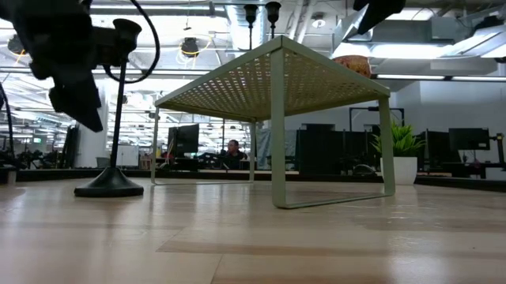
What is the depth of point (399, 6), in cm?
44.9
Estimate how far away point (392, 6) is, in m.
0.44
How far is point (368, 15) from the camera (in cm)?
44.9
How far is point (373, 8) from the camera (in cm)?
44.8
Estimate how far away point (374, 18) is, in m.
0.44
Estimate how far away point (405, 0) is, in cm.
44.5
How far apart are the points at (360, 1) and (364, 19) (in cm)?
8.7
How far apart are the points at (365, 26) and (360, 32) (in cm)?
1.3
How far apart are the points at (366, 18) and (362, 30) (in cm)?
2.2
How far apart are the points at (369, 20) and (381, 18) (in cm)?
1.9
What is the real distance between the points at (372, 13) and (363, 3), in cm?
9.2
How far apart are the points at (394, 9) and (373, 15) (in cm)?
3.3
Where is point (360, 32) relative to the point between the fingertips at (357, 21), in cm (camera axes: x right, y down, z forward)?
1.8, 0.3, 3.4
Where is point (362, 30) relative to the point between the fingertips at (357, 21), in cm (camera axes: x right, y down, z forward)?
2.1, 0.0, 3.3
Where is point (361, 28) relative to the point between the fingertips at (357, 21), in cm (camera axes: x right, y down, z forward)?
2.0, -0.3, 3.3
